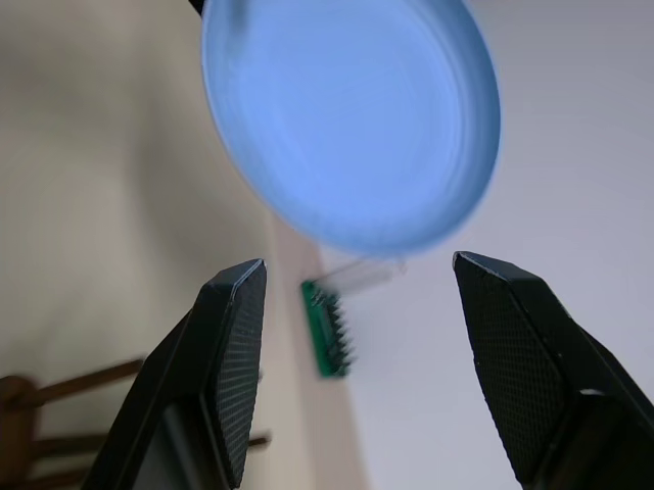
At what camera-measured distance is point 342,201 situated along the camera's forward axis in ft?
0.764

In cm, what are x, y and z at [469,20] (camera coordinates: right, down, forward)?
(9.4, -14.2, 25.4)

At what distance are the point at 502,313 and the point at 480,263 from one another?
1.5cm

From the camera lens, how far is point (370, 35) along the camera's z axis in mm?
242

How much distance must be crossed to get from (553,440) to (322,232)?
6.25 inches

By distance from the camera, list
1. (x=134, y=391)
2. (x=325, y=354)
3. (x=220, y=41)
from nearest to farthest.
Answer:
(x=134, y=391), (x=220, y=41), (x=325, y=354)

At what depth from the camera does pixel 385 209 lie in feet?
0.793

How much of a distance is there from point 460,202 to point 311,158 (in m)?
0.097

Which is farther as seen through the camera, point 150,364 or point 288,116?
point 288,116

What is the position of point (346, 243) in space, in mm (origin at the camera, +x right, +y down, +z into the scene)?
(13, 0, 217)

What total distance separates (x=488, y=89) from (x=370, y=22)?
0.291ft

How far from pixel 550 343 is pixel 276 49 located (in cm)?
20.6

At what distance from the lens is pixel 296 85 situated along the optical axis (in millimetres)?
226

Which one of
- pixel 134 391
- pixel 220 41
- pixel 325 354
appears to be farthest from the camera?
pixel 325 354

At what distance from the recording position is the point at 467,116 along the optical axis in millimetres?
264

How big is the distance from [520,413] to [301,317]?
544 millimetres

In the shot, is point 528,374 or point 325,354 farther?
point 325,354

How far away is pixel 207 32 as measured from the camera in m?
0.185

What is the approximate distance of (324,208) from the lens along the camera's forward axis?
0.224m

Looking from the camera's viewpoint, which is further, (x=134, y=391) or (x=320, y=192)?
(x=320, y=192)

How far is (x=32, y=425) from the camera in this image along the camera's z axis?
0.636 feet

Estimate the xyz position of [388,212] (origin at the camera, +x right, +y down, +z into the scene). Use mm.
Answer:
(40, -18, 241)

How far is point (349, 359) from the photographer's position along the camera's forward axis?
0.697 metres
